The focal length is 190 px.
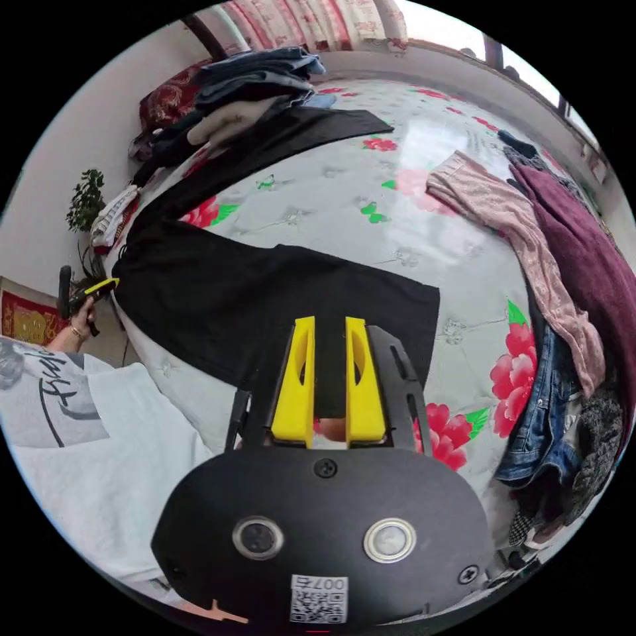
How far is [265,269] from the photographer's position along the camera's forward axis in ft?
0.87

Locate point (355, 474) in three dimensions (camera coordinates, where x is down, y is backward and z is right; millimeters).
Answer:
(42, -42, 10)

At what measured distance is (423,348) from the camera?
0.675 ft

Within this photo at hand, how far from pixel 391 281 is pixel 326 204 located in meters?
0.17

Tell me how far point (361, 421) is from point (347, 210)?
29.9 cm

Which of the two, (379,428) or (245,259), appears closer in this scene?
(379,428)

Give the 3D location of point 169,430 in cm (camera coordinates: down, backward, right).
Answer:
(19.0, -23.2, -26.6)

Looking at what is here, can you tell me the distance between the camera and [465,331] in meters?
0.20

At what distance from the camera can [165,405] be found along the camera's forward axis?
25.0 centimetres

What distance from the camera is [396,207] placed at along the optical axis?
0.25 m

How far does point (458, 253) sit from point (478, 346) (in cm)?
13.7

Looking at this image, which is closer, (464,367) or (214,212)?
(464,367)

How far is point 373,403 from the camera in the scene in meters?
0.07

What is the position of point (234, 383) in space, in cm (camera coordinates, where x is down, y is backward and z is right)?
(8.5, -24.1, -12.2)

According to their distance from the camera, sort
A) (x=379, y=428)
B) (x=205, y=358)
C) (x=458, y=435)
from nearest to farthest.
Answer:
(x=379, y=428) → (x=458, y=435) → (x=205, y=358)

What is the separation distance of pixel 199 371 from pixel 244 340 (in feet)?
0.32

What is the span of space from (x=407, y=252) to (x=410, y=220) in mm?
62

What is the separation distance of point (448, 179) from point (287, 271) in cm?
34.2

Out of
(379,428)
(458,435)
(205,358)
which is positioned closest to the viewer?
(379,428)

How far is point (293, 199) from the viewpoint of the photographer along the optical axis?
0.952 ft

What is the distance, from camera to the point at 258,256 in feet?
0.90

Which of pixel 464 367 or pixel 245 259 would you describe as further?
pixel 245 259

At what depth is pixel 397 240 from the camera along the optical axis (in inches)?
9.44
